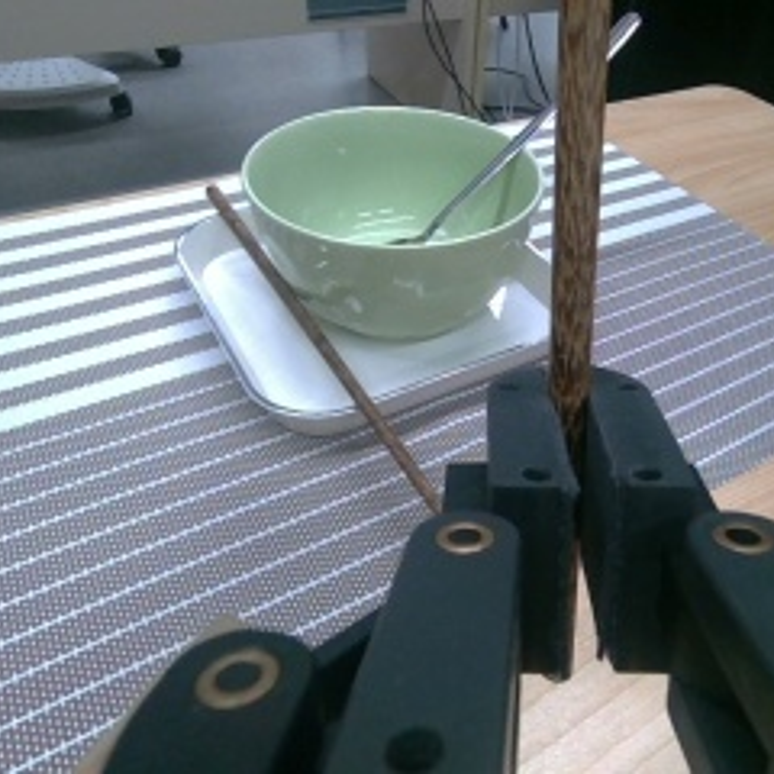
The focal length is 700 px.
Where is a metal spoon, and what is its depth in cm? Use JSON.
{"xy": [517, 146], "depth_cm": 30.8}
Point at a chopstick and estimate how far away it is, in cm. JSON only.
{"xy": [291, 301], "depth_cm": 28.6}
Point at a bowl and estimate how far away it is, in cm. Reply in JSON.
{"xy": [356, 172], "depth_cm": 32.7}
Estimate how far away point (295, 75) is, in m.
1.960
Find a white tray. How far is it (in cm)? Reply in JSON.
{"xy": [411, 372], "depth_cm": 29.2}
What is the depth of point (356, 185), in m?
0.329
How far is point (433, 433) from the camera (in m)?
0.273
